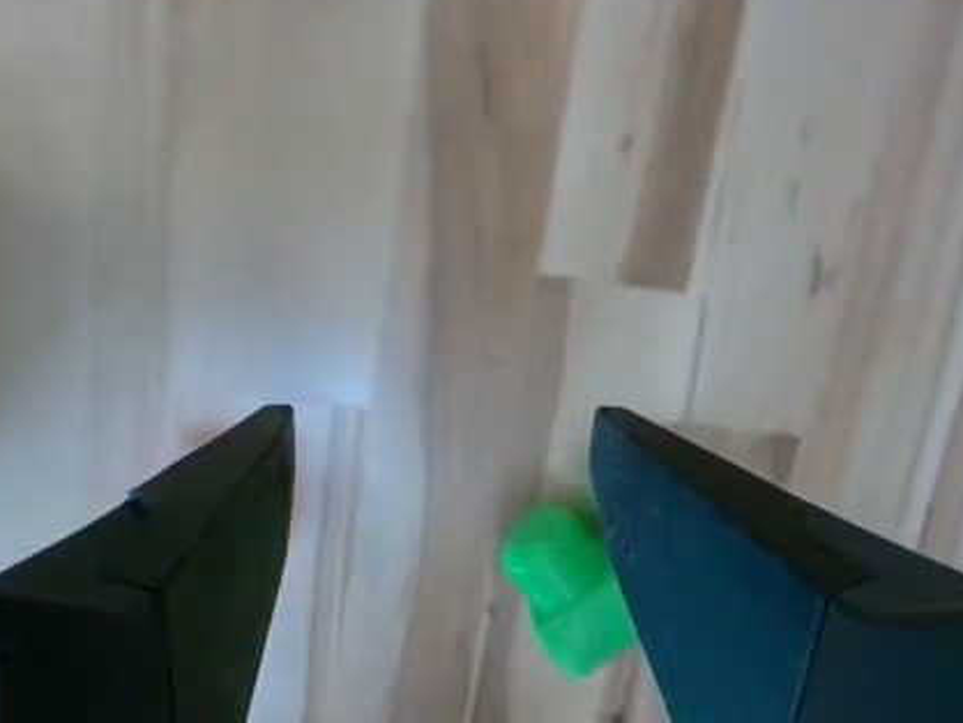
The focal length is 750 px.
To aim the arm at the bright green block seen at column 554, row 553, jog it 1.5 inches to the right and 3.3 inches down.
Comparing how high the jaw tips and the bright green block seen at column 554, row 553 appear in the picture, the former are higher.
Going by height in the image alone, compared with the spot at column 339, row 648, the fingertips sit higher.
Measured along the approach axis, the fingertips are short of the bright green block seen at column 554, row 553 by 3.2 inches.
